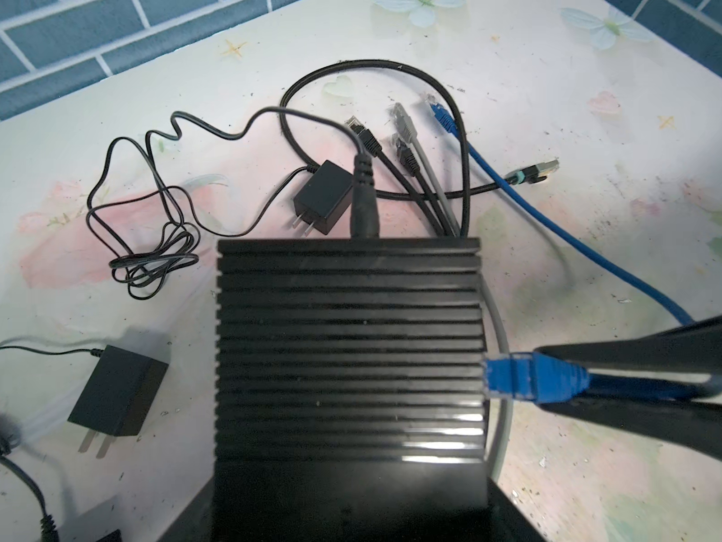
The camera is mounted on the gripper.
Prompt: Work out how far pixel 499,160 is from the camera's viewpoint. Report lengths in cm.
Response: 32.7

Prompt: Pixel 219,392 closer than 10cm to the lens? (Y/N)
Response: Y

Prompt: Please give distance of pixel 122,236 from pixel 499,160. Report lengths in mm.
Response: 366

